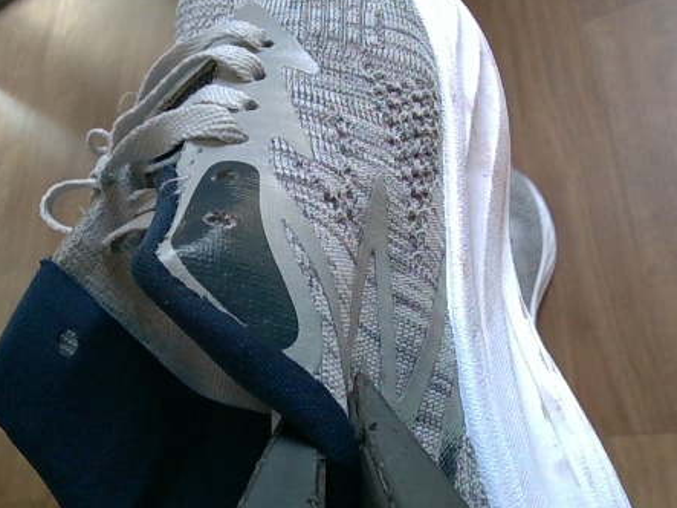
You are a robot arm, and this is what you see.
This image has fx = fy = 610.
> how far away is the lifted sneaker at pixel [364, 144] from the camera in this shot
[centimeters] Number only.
12.9
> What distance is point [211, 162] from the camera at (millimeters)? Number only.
105
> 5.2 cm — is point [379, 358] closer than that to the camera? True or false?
false
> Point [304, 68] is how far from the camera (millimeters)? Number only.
135
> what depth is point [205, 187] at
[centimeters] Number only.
9.9
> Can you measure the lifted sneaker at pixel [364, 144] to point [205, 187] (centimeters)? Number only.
4.2
